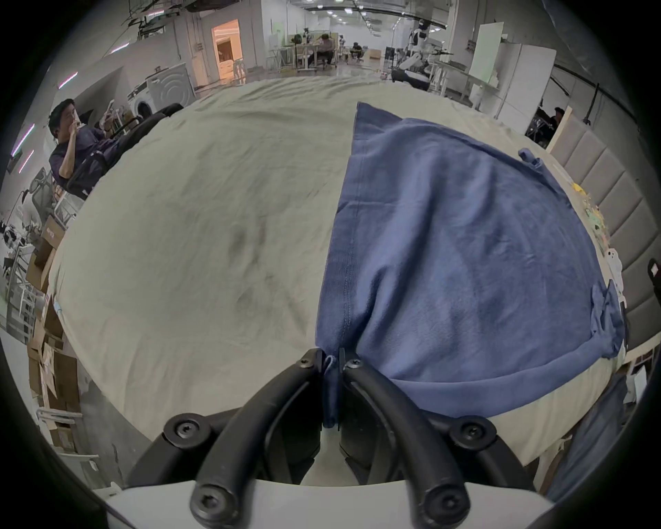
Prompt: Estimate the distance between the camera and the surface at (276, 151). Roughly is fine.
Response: 9 inches.

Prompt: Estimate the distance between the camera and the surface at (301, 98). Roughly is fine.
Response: 15 inches.

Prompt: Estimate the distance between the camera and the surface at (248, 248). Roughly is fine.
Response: 6 inches.

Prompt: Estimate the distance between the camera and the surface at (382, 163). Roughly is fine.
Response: 8 inches.

